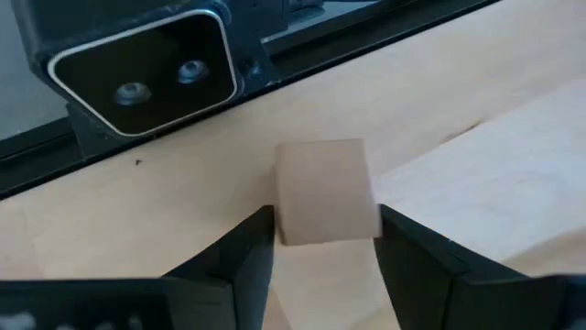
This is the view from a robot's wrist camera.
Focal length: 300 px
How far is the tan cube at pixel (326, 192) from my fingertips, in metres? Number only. 0.023
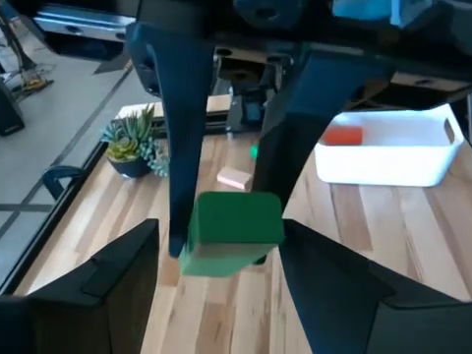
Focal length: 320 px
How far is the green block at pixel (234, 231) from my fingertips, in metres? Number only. 0.022
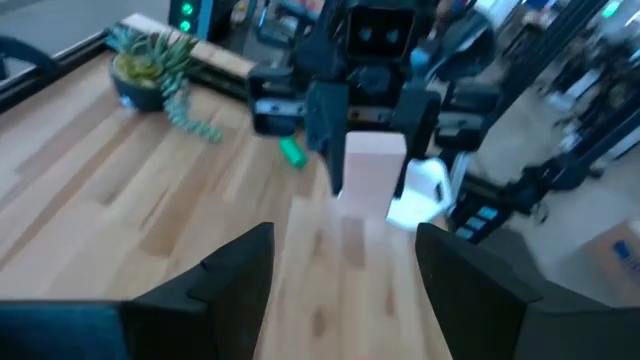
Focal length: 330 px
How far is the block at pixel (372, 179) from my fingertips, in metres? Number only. 0.076
